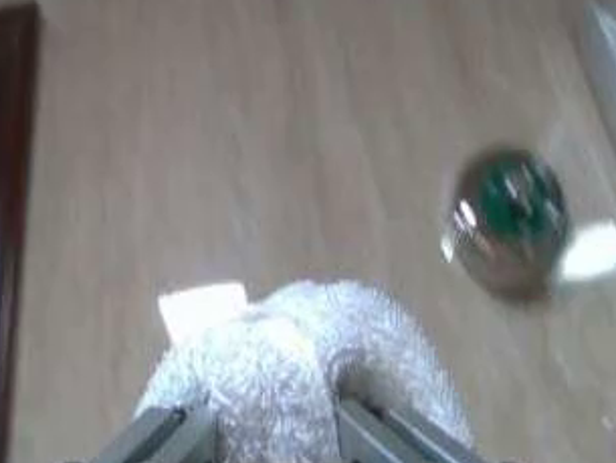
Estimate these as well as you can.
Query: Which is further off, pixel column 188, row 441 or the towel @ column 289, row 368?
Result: The towel @ column 289, row 368.
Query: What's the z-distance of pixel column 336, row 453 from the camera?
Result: 17.1 cm.
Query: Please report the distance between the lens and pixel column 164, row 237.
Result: 54.7 cm.
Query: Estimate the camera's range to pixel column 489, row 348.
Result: 51.2 cm.
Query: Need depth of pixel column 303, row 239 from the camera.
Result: 54.7 cm.
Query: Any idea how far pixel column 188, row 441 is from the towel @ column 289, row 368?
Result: 3.5 cm.
